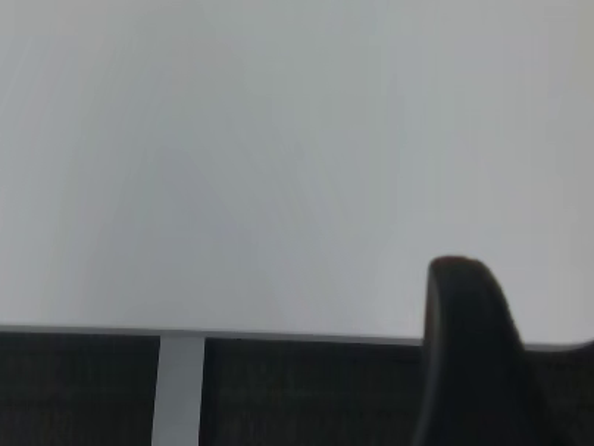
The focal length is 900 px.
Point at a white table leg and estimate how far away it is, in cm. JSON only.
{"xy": [175, 426], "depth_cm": 126.0}
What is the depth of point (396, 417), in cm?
128.5
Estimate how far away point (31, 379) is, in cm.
131.0
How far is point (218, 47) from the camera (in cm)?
54.5
